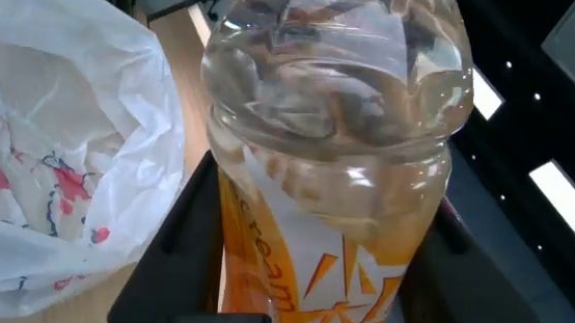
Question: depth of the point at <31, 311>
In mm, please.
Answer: Maybe 209 millimetres.

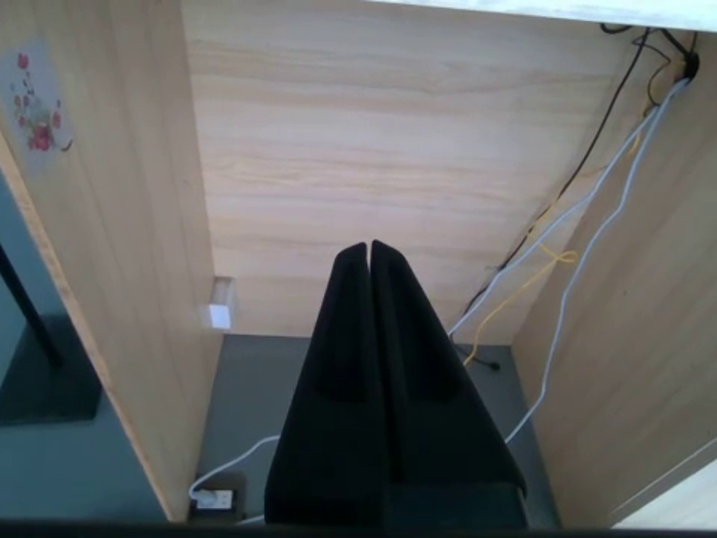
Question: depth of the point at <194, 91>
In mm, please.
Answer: Maybe 773 millimetres.

